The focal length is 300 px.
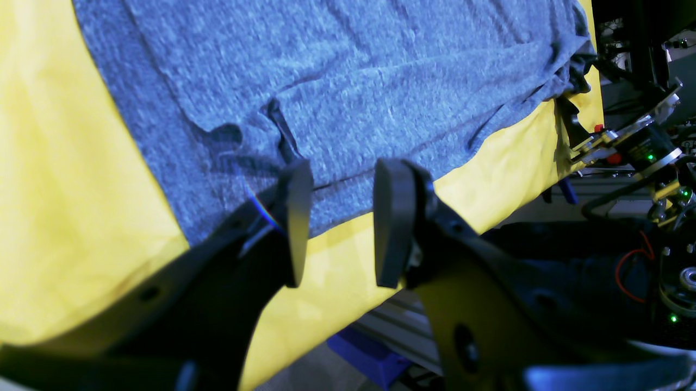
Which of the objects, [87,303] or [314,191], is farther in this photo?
[314,191]

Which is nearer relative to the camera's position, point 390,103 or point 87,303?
point 87,303

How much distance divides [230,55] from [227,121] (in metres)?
0.04

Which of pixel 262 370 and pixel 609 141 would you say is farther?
pixel 609 141

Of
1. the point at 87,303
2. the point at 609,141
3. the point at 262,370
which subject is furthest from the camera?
the point at 609,141

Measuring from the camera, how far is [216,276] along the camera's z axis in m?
0.07

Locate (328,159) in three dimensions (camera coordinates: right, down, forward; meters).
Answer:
(-0.015, -0.024, 0.181)

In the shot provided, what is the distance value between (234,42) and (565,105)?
463 mm

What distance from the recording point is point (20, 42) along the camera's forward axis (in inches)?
4.21

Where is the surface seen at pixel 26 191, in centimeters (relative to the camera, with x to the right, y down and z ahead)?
(-12.2, -0.3, 10.8)

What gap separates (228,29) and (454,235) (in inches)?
6.03

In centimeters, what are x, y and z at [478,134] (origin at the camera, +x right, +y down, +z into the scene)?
(12.2, -6.3, 28.7)

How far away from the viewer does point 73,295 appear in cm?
11.6

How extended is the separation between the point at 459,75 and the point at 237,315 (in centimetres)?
27.0

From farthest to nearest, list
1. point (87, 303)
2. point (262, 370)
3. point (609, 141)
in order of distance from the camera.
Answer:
point (609, 141) > point (262, 370) > point (87, 303)

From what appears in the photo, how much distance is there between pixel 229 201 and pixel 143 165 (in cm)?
4.0

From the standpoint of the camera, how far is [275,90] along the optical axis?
0.16 metres

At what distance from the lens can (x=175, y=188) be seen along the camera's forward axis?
137 mm

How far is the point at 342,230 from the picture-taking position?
0.20m

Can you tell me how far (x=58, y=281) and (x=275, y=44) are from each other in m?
0.15

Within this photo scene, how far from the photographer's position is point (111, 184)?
12.3 cm

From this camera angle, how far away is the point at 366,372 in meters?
0.35

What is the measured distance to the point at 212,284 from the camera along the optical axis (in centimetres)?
6.9
